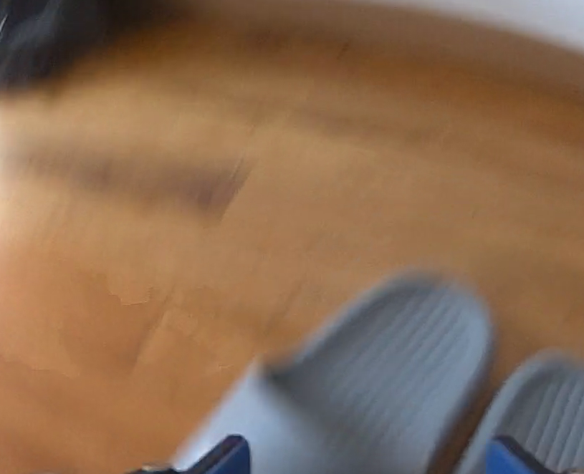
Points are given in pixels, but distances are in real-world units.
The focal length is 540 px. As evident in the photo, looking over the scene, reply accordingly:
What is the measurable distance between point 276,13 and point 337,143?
249 millimetres

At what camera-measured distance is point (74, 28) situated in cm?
50.9

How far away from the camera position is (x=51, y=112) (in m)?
0.53

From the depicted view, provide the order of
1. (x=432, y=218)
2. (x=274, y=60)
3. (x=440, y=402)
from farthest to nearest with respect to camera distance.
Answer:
(x=274, y=60) → (x=432, y=218) → (x=440, y=402)

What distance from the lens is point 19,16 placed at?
562 mm

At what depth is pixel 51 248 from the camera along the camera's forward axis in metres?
0.39

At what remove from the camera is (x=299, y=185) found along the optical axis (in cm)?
42.0

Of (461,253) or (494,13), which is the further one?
(494,13)

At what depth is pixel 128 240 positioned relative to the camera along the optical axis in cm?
38.8

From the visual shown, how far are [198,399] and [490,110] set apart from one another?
0.39 metres

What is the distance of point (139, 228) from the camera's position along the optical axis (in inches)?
15.61

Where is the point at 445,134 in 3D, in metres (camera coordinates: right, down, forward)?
(0.137, -0.097, 0.468)

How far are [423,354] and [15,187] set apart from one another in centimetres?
38.6

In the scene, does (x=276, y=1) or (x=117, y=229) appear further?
(x=276, y=1)

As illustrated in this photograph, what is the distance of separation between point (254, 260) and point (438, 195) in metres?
0.15

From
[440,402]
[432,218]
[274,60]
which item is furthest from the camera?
[274,60]

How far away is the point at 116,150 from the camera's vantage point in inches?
18.47

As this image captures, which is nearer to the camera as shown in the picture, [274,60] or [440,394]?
[440,394]

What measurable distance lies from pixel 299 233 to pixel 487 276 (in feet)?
0.45

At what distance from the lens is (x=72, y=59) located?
1.970 feet

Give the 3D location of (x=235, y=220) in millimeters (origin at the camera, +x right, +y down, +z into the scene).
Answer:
(-42, -13, 397)

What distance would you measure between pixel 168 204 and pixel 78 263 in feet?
0.28

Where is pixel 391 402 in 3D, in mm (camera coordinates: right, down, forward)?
(54, 92, 280)
